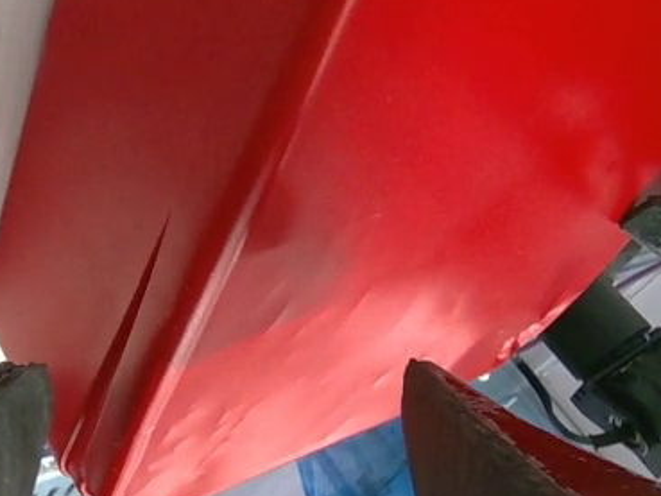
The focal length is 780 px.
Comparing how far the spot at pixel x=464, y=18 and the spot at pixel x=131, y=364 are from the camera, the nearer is the spot at pixel x=464, y=18.
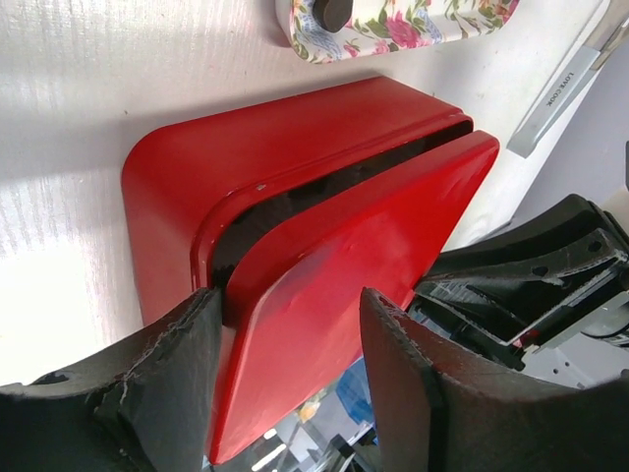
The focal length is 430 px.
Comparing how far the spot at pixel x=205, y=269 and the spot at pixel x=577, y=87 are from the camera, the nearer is the spot at pixel x=205, y=269.
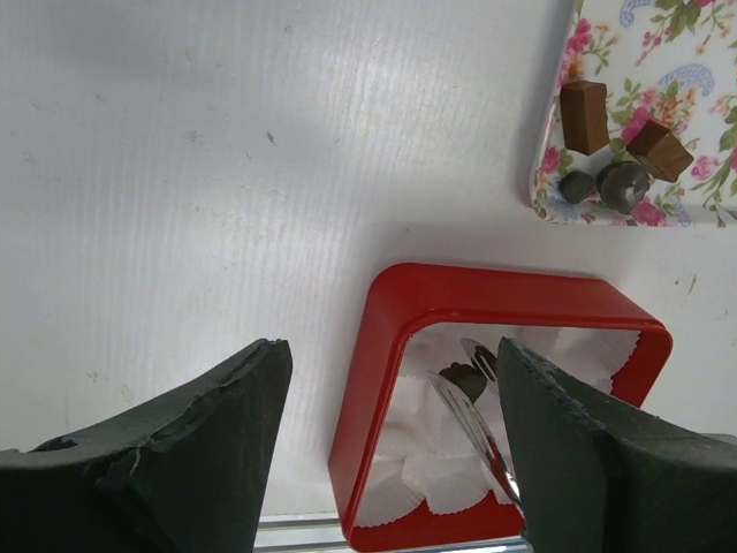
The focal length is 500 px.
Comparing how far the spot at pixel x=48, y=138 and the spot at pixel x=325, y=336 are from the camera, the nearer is the spot at pixel x=48, y=138.
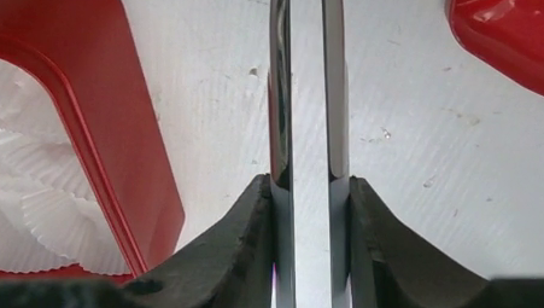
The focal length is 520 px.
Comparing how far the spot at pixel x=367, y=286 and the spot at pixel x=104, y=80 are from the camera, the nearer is the spot at pixel x=367, y=286.
